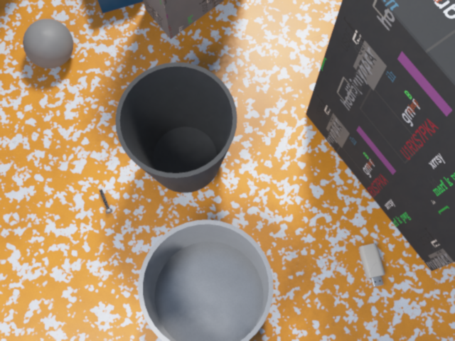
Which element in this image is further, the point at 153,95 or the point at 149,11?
the point at 149,11

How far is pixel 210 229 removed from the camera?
0.489 m

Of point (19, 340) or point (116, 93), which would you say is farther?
point (116, 93)

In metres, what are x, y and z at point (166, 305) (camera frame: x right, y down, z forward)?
(-0.046, 0.102, 0.529)

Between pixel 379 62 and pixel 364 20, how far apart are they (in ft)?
0.090

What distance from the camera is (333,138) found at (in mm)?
548

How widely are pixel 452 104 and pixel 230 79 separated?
0.845ft

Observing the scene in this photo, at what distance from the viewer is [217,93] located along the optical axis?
0.485 m

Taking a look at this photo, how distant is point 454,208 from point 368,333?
145mm

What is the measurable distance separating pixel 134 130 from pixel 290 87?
0.481 feet

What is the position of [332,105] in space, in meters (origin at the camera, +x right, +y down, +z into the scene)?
(0.075, -0.047, 0.503)

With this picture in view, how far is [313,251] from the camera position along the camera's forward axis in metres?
0.543

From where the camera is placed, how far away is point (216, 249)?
0.539 metres

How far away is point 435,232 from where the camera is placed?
18.89 inches

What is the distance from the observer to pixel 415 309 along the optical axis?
53.1 centimetres

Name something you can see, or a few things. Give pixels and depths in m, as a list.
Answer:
- cup (177, 124): 0.559 m
- plug (372, 263): 0.532 m

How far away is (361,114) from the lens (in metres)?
0.465

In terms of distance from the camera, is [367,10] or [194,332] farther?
[194,332]
